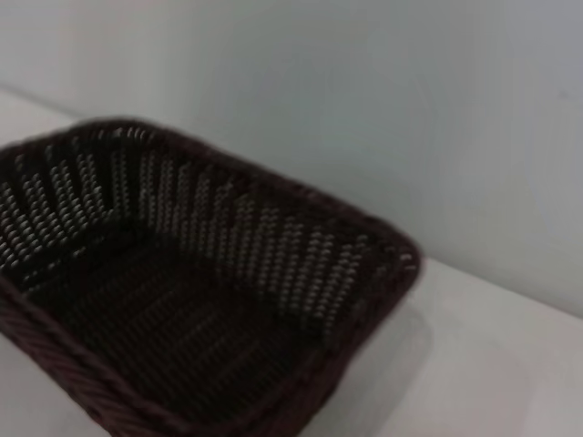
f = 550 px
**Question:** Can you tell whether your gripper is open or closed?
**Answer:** No, my gripper isn't visible in this view, so I can't tell.

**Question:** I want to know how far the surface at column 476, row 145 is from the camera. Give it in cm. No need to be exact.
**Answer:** 43 cm.

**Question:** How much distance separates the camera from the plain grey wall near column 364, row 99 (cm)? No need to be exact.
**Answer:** 46 cm.

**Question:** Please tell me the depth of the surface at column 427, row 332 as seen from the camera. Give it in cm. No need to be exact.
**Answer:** 42 cm.

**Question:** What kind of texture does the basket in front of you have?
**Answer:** A woven, wicker-like texture

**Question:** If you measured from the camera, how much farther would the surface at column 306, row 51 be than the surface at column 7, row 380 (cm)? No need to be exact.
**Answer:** 8 cm.

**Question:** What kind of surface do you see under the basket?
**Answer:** It is a plain, whitish flat surface next to a pale wall.

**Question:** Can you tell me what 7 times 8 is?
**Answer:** Seven times eight is 56.

